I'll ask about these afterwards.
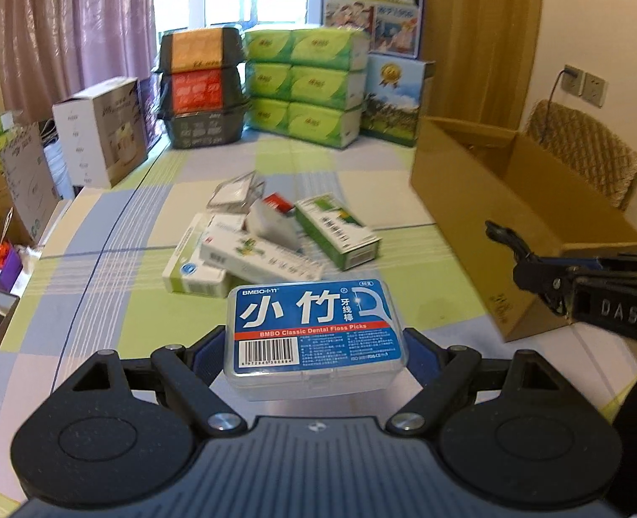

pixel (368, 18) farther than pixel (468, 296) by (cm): 19
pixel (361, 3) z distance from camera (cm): 50
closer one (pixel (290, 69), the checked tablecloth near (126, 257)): checked tablecloth near (126, 257)
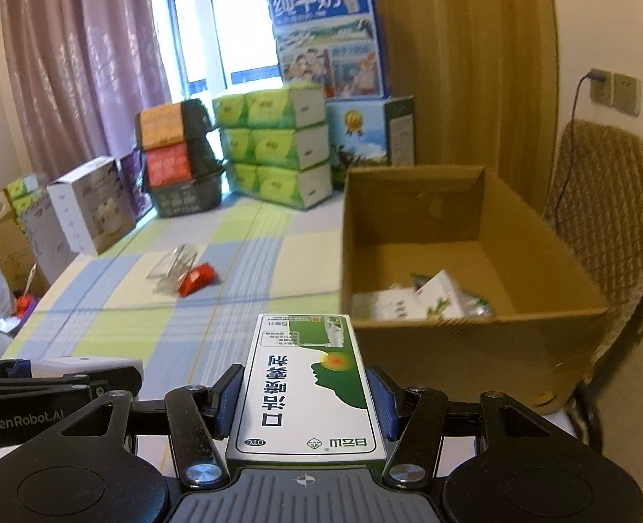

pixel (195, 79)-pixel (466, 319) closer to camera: pixel (466, 319)
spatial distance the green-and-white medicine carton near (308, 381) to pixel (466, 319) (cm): 14
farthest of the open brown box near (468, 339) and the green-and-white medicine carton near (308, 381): open brown box
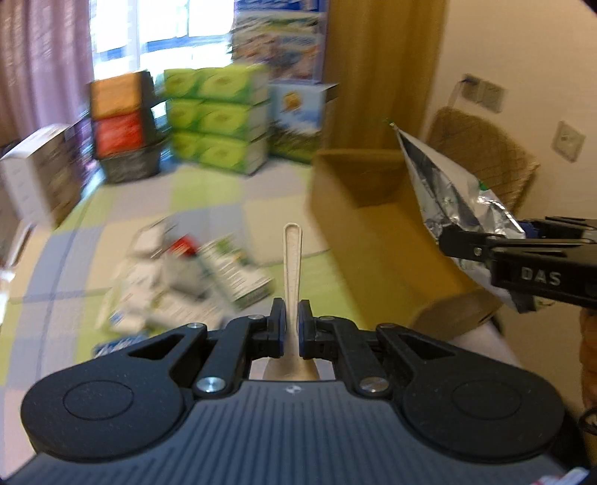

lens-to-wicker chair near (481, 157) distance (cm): 69
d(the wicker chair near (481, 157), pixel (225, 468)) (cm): 93
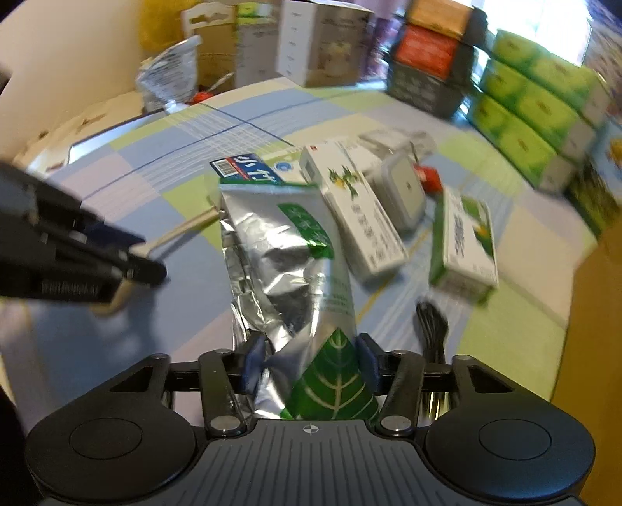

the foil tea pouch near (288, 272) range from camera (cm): 14
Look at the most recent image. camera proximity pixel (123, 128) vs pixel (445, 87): pixel (445, 87)
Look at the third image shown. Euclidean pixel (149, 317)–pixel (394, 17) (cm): 98
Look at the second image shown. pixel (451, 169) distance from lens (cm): 48
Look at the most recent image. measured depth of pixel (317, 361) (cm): 12
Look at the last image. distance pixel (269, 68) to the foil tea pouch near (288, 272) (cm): 132
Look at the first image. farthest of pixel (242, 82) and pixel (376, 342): pixel (242, 82)
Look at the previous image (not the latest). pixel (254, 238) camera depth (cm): 48
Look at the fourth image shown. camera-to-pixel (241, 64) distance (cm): 93
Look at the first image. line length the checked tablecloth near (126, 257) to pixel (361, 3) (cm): 66
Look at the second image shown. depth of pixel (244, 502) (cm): 5
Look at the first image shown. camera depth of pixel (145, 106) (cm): 54
